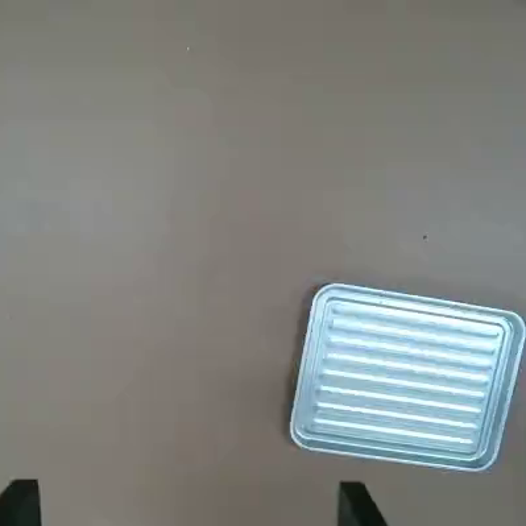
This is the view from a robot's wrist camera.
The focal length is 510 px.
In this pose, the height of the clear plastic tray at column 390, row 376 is 1.5 cm.
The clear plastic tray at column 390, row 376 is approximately 25.6 cm in width.
